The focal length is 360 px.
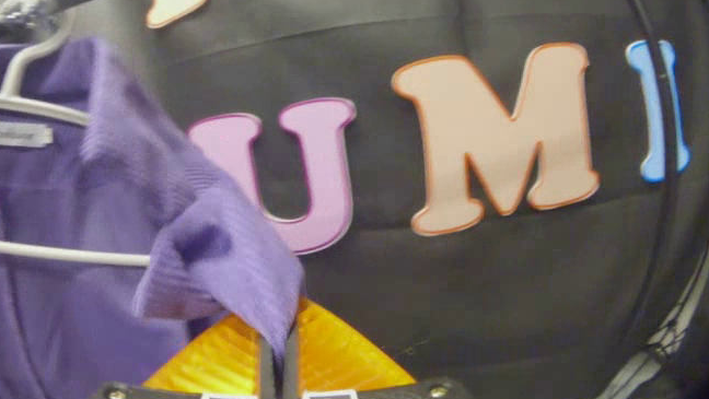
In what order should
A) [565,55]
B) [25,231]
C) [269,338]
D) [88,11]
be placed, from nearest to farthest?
[269,338] → [25,231] → [565,55] → [88,11]

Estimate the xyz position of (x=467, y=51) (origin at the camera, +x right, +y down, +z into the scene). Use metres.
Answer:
(0.192, -0.252, 0.489)

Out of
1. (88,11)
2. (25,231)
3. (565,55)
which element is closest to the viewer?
(25,231)

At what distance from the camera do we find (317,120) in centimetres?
53.3

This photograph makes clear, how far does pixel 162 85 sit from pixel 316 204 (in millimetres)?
392

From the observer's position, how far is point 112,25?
53.2 centimetres

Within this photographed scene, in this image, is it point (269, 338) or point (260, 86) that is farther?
point (260, 86)

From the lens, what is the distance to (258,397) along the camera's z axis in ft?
0.243

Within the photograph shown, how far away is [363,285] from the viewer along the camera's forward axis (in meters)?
0.587

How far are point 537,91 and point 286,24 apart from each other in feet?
1.441

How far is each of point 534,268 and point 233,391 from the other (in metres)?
0.598

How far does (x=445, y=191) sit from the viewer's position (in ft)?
1.757

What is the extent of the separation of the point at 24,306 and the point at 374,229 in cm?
49.4

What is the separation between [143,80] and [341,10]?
16.44 inches

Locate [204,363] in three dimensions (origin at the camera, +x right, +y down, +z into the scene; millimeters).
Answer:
(-41, 58, 88)

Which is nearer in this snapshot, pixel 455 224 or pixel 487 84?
pixel 487 84

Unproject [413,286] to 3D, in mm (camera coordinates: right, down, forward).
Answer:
(105, 170, 579)

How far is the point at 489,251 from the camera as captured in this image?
1.821ft

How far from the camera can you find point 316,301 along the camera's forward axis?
60.1cm

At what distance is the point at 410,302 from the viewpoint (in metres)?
0.584

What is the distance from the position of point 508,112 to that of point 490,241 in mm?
233

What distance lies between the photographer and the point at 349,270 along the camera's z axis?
58.4 centimetres

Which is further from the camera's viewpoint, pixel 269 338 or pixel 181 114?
pixel 181 114
